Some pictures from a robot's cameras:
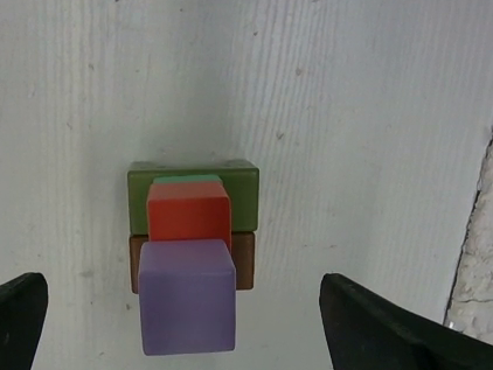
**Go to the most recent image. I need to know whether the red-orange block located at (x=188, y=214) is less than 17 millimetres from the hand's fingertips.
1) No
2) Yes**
1

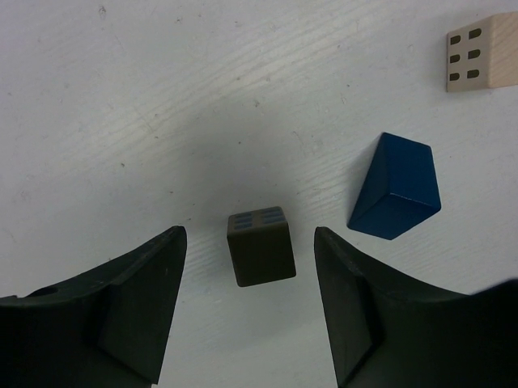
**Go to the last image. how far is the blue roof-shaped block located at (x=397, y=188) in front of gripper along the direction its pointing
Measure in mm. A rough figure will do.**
22 millimetres

